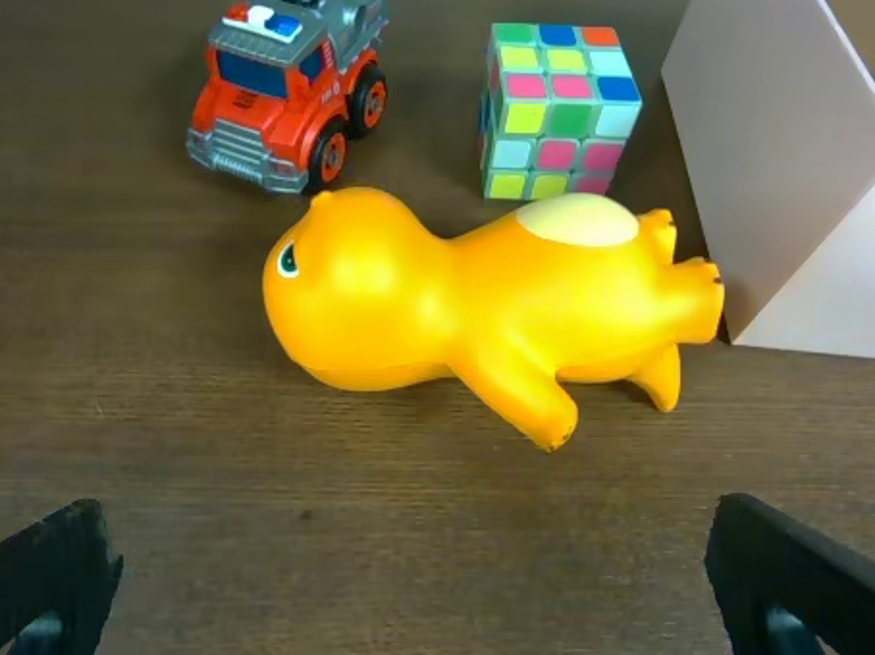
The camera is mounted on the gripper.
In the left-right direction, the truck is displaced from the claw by 5 centimetres to the left.
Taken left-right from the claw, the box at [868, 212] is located 13 centimetres to the right.
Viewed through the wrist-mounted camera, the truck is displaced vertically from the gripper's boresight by 4 centimetres up.
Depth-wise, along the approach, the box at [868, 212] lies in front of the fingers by 11 centimetres.
